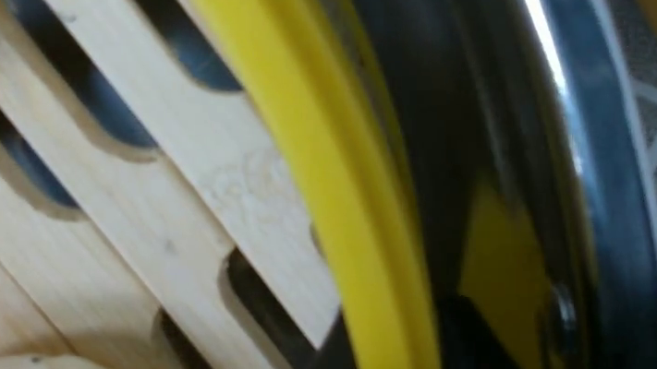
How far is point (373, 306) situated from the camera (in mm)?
80

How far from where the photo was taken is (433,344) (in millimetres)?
85

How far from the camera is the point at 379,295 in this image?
0.259 feet

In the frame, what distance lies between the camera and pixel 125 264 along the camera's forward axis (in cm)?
14.4

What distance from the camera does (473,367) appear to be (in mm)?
94

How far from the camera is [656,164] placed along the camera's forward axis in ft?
0.477

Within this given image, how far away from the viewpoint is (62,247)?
14.6 centimetres

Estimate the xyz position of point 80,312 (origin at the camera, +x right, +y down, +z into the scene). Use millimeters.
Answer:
(-43, 22, 149)

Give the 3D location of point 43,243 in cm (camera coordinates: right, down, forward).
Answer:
(-4.8, 1.0, 14.6)

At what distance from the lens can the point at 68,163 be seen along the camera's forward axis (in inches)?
5.50

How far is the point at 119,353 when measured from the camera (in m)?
0.151

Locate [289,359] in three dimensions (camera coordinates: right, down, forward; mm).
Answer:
(-7, 30, 148)
